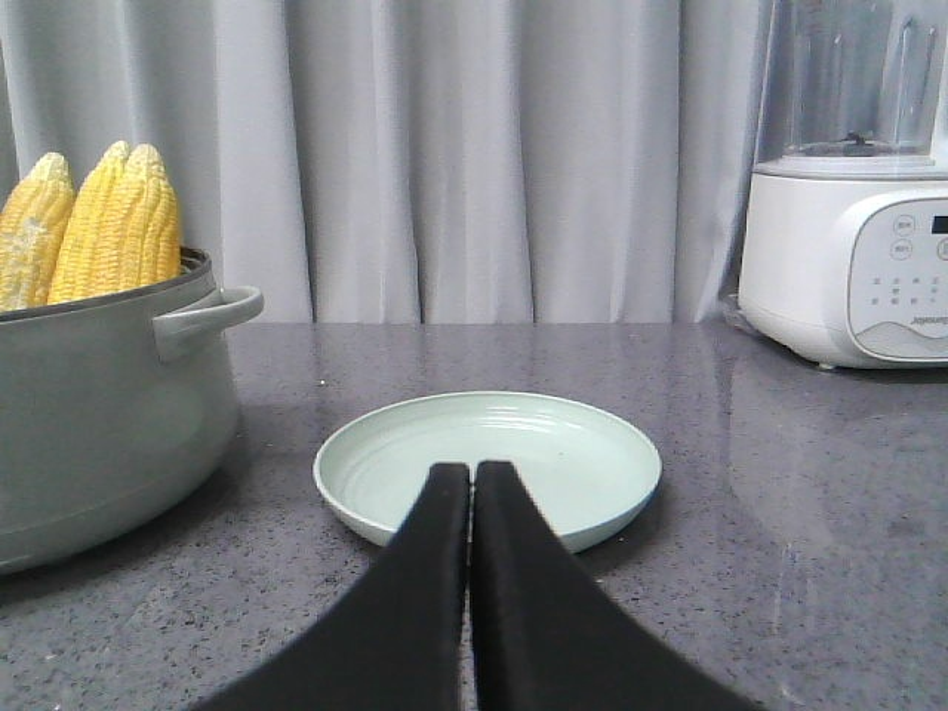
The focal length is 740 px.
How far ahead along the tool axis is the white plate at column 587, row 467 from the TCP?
About 11.1 in.
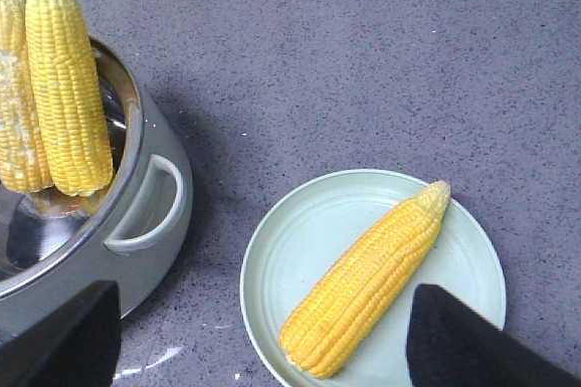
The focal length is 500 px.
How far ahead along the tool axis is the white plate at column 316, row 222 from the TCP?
About 11.3 in.
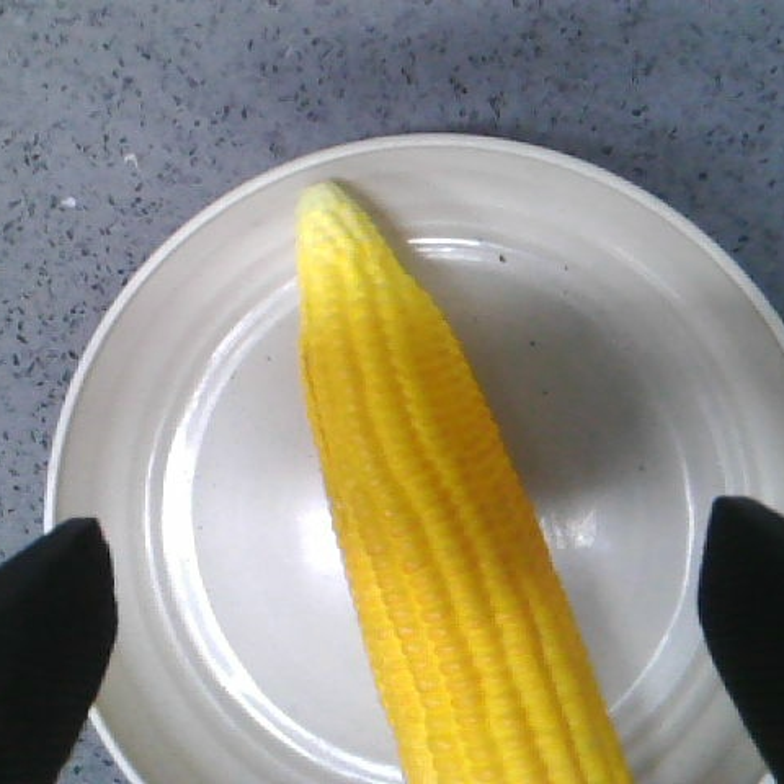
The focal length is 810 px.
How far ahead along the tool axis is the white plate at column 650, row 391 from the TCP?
About 3.5 in.
